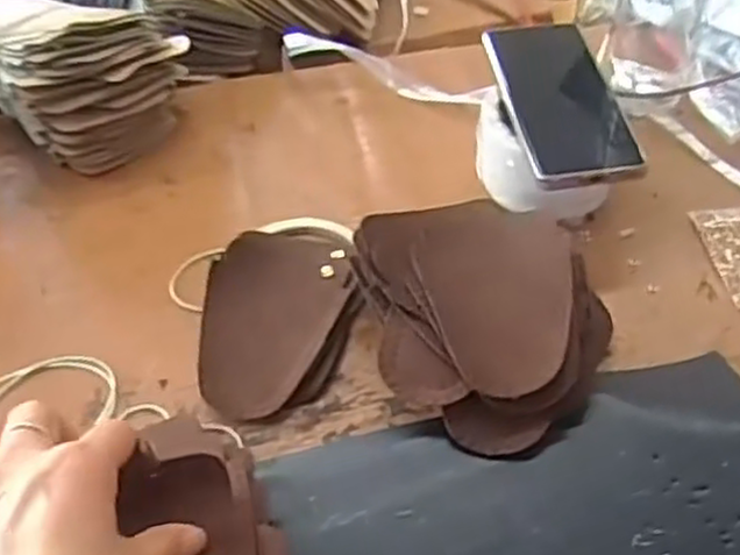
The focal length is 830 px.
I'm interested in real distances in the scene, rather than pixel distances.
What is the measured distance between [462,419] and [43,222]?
13.35 inches

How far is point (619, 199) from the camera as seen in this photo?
592mm

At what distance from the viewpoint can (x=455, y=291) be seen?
471mm

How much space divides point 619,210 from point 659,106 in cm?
11.9

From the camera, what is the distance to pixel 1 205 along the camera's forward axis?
24.67 inches

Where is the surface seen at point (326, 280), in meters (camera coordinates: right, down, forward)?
(-0.026, 0.004, 0.541)

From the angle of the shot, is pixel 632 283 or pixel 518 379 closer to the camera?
pixel 518 379

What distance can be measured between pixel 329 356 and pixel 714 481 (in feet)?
0.763

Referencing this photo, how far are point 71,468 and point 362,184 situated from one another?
1.140 feet

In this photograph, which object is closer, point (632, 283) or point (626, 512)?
point (626, 512)

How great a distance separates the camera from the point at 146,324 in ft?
1.775

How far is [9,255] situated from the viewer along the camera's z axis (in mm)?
594

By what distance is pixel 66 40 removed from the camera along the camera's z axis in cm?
59.4

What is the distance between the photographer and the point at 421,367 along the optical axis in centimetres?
45.5

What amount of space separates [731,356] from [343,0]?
452 mm

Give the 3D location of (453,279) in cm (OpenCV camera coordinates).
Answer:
(4.9, 0.2, 47.9)

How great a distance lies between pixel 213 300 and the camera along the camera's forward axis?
1.725 ft

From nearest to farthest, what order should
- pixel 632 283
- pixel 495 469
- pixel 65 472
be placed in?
pixel 65 472, pixel 495 469, pixel 632 283

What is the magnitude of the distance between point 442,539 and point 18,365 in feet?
0.953

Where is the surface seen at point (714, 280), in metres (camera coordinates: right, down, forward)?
(0.231, 0.002, 0.534)

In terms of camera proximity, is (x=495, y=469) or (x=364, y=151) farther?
(x=364, y=151)

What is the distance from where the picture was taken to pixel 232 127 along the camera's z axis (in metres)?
0.669

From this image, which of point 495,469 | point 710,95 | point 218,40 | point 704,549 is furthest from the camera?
point 218,40
